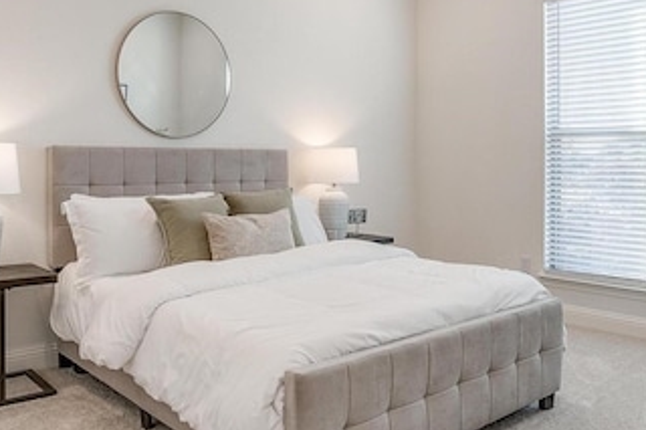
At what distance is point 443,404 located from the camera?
8.59ft

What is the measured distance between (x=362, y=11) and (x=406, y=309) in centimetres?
336

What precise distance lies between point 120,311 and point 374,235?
8.87 ft

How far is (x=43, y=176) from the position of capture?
3.81 meters

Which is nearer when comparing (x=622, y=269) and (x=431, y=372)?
(x=431, y=372)

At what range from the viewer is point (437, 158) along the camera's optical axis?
563 cm

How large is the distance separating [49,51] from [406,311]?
2.56 m

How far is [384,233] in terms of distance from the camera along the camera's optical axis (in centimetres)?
564

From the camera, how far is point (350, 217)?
17.3 ft

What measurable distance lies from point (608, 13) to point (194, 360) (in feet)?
12.1

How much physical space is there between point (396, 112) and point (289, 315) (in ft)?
11.2

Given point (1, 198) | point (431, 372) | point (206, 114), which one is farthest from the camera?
point (206, 114)

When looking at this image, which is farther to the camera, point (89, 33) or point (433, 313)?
point (89, 33)

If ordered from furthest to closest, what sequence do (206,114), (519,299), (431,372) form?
(206,114) → (519,299) → (431,372)

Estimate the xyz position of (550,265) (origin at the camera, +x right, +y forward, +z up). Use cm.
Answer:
(170, 491, -37)

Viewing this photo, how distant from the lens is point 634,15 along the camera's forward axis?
431 centimetres

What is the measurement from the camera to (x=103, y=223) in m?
3.46

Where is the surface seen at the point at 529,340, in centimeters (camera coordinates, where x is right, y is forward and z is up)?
(94, 301, -56)

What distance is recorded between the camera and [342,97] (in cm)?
524

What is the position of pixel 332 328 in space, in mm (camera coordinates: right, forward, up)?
(36, 2406, -400)

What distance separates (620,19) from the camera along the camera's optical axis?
4.38 m

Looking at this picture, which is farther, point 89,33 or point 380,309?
point 89,33

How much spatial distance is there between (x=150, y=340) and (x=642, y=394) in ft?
7.92
